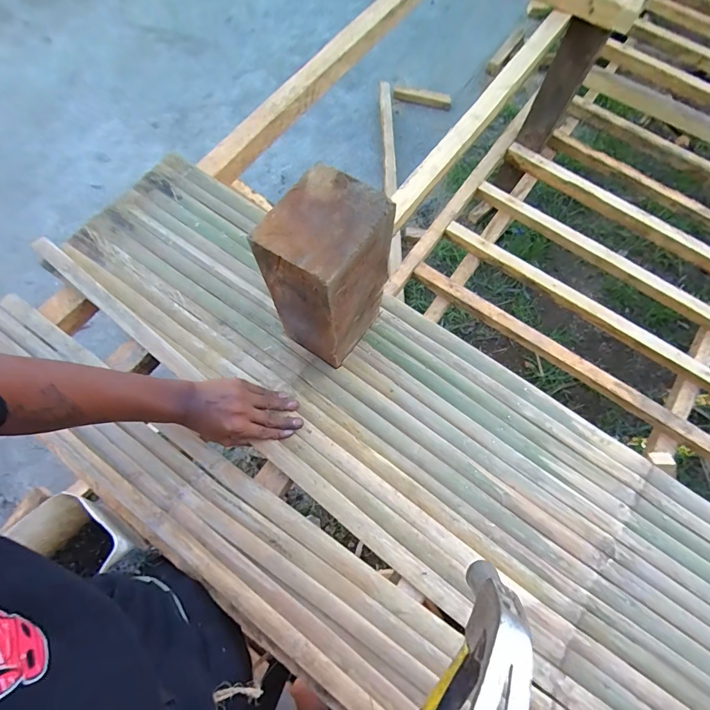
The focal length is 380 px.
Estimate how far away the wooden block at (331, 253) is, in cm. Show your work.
Opposite edges: (384, 194), (286, 333)
Actual size ≈ 21.2 cm
Size in the image = √((384 - 286)² + (333 - 194)²) = 170 px
Depth = focal length · actual size / size in the image = 380 · 21.2 / 170 = 47.4 cm
